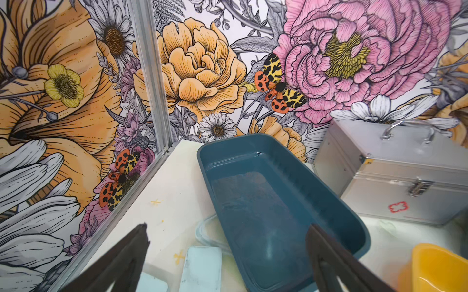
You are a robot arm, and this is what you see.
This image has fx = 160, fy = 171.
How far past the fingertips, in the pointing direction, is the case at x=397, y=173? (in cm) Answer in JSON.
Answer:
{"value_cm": 19.4}
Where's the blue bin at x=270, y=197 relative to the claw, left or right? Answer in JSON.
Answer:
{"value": "right"}
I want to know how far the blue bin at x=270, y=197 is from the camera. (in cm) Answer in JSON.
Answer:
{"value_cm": 41.8}
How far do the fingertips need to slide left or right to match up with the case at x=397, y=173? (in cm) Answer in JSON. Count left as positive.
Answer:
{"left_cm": -32.6}
